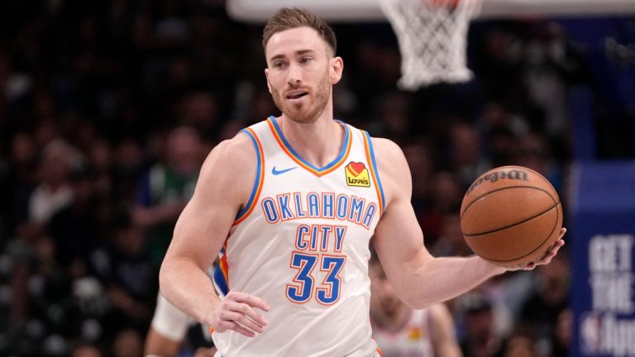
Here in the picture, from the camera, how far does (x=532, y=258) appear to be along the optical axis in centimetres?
926

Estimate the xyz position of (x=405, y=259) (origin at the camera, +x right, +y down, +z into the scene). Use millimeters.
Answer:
(422, 390, 10344)

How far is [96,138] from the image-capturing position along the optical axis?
88.0 ft

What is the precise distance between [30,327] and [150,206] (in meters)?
1.86

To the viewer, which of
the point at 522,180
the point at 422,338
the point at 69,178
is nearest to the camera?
the point at 522,180

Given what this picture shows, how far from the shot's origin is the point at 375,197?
10.0m

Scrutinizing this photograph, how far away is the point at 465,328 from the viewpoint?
19625 mm

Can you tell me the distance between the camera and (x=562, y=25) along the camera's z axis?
56.9 ft

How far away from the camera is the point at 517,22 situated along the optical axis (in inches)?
1054

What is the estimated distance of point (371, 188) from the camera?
10000 mm

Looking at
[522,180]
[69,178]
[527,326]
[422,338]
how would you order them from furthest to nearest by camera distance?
[69,178] → [527,326] → [422,338] → [522,180]

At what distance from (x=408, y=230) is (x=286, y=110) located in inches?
38.2

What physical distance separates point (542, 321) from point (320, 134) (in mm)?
10213

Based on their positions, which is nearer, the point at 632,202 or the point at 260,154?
the point at 260,154

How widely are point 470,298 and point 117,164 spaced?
775cm

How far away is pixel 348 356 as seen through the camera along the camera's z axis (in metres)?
9.67

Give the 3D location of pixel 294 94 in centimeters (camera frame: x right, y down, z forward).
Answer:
(-10, -38, 966)

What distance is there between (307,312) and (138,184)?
16.1 meters

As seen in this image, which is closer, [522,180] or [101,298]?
[522,180]

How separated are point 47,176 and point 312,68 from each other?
15.2 metres

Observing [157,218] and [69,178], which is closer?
[157,218]

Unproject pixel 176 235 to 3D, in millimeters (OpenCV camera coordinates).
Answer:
(-616, 248, 9437)

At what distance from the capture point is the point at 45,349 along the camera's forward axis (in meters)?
21.5
